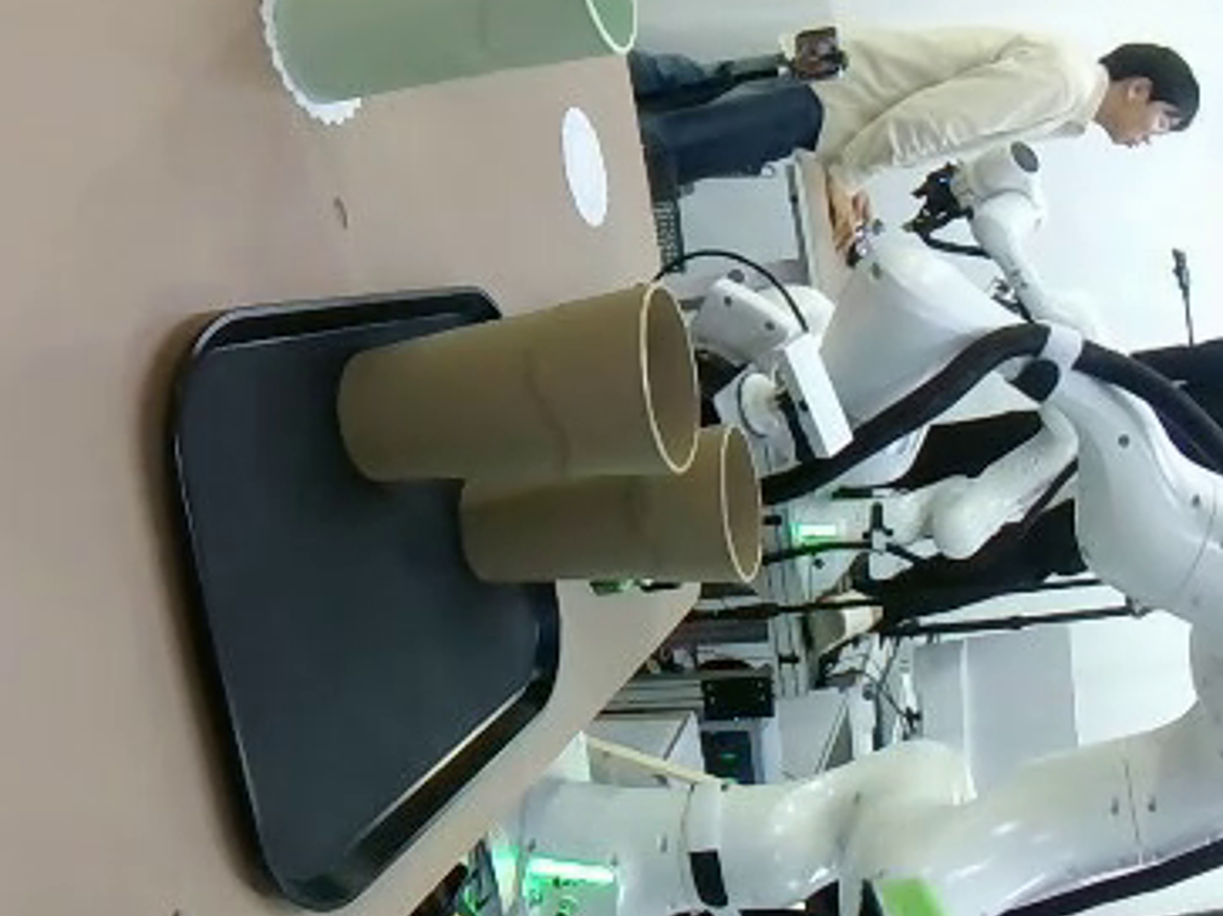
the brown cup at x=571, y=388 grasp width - 7.3 cm
